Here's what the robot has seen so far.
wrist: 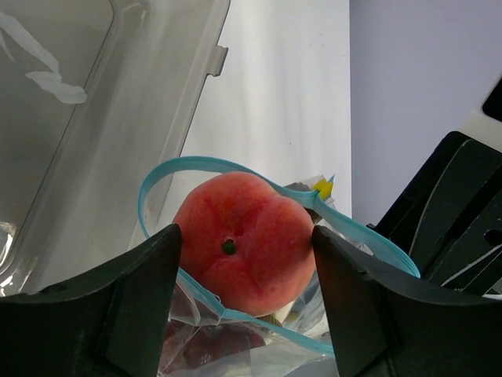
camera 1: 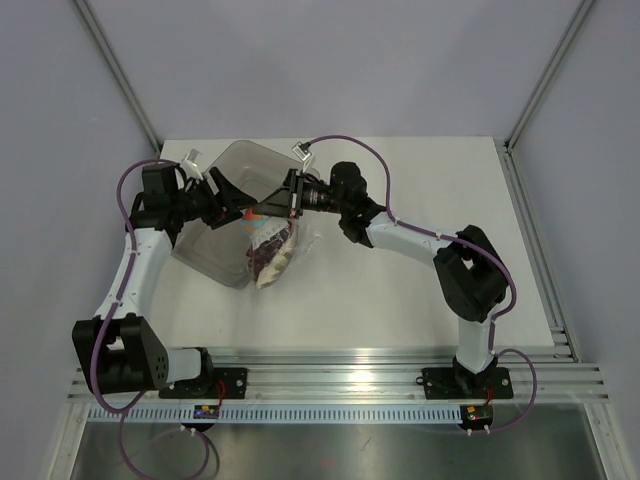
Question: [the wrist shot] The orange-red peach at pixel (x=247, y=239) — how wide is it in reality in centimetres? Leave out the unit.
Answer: 7.2

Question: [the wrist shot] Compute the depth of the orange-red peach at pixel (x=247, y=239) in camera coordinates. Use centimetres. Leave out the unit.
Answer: 14.0

